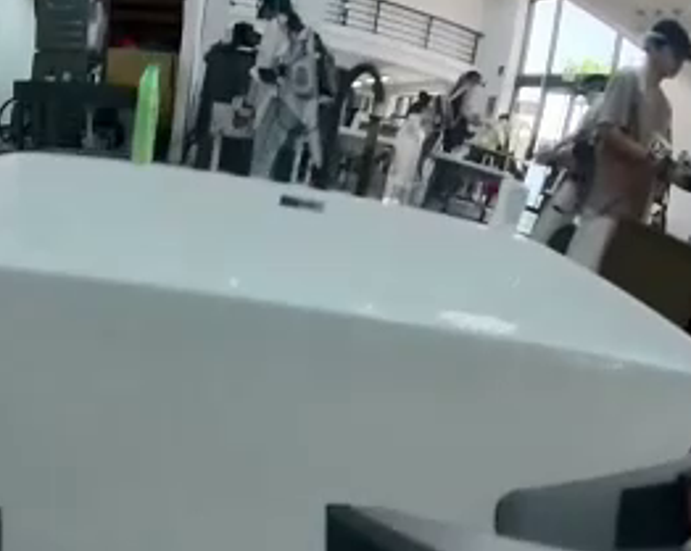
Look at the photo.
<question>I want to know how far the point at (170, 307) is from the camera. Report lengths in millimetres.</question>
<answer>approximately 305 mm</answer>
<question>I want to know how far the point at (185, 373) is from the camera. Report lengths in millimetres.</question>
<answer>approximately 332 mm</answer>
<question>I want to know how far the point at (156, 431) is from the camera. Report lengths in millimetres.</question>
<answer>approximately 347 mm</answer>
